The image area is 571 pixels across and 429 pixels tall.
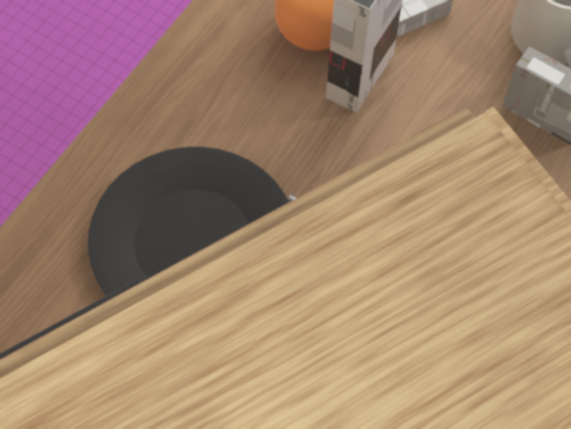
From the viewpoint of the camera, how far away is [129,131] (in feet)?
3.861

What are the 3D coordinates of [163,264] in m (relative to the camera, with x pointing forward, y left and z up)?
(1.106, 0.115, -0.048)

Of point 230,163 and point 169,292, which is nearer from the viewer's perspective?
point 169,292

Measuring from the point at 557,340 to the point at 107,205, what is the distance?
643 mm

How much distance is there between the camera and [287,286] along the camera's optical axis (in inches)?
22.44

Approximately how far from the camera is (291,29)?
118.0 cm

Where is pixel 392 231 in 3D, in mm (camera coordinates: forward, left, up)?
(585, -53, -8)

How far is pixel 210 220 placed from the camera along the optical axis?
3.701 ft

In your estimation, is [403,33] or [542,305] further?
[403,33]

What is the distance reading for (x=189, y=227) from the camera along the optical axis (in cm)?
112.4

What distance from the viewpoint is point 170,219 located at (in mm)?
1128

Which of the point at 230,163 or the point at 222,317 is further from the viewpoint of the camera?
the point at 230,163

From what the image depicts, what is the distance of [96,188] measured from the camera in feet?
3.762

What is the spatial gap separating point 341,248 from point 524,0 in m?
0.681

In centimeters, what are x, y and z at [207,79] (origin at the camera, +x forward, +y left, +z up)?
(120.7, 8.1, 13.9)

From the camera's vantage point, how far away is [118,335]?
1.827 feet

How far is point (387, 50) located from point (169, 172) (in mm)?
255

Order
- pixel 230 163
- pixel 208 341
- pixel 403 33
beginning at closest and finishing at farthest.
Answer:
pixel 208 341
pixel 230 163
pixel 403 33

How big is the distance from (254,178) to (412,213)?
0.560 metres

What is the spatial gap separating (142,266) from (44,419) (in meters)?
0.569

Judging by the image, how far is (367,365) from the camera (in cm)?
55.2

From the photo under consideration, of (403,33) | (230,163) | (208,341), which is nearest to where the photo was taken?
(208,341)

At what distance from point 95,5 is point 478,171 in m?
1.556
